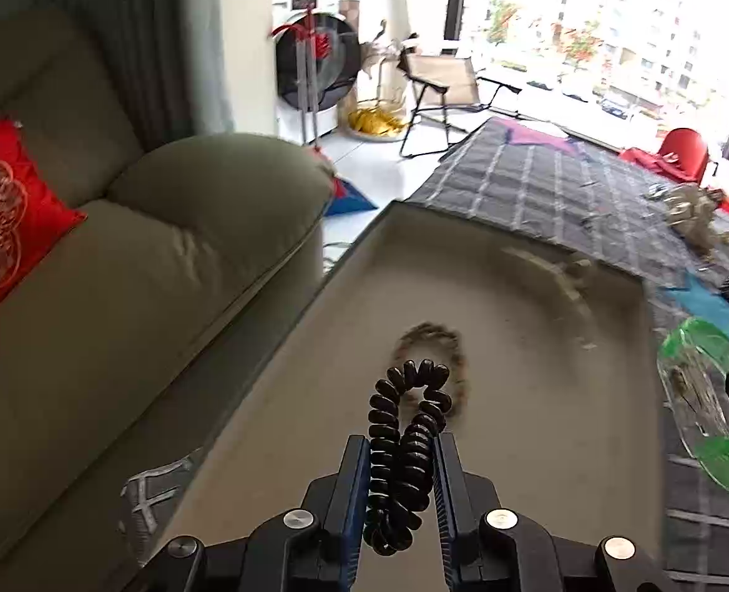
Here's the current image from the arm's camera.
Question: Could you estimate how far the spot at 248,205 is from the camera (cm)?
Answer: 49.2 cm

Question: am i right that the spot at 706,233 is further from camera than the spot at 575,100
(Y/N)
Answer: N

Question: Quick one: depth of the spot at 254,138 (cm)?
Answer: 59.6 cm

Question: Give the depth of the spot at 161,489 relative to the camera. Measure in cm.
Answer: 20.4 cm

Question: Is the spot at 336,447 more than 28 cm from where the picture was taken? (Y/N)
Answer: N

Question: Looking at this photo, what's the depth of the spot at 274,468 (cm)?
Answer: 16.7 cm

Question: I'm wondering how far the spot at 248,205 is from the spot at 706,233. Measure in cm.
Answer: 60.0 cm

